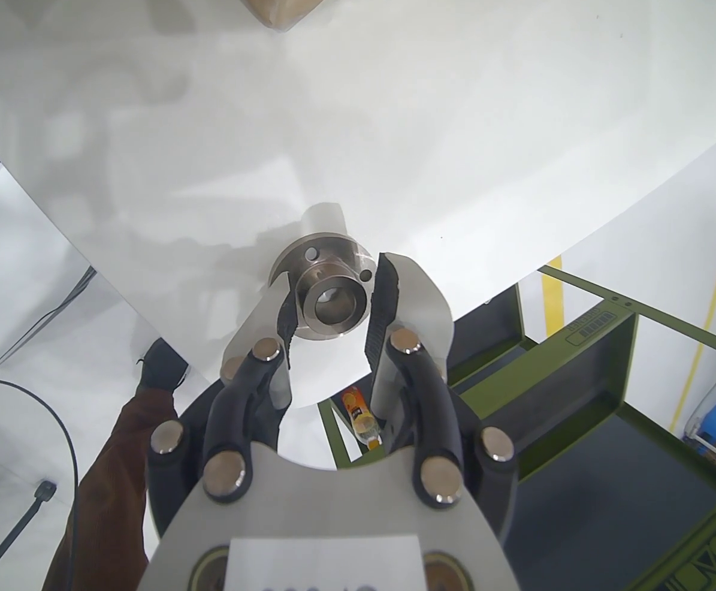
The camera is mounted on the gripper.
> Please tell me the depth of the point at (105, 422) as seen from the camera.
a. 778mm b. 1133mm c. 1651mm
a
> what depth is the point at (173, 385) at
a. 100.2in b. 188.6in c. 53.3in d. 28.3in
d
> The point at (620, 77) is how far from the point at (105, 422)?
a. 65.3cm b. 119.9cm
b
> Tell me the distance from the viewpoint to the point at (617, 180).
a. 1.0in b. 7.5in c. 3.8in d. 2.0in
b
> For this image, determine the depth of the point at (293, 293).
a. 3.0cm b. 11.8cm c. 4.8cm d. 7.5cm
b
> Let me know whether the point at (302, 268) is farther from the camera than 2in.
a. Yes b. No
a
